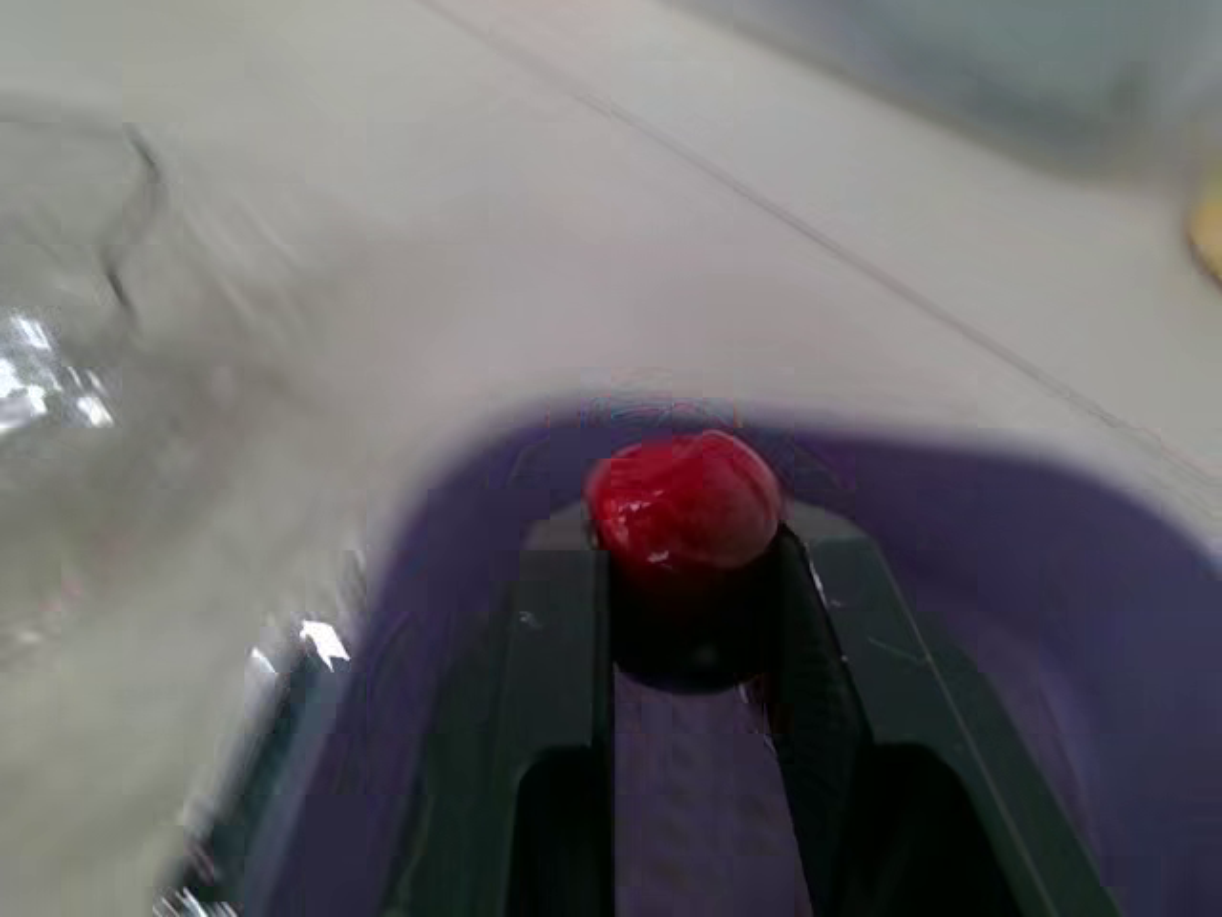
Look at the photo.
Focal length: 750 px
width check, the red cherry at (684, 507) vs 8 millimeters: is it wider
Write 1 for yes and 0 for no.
=> 1
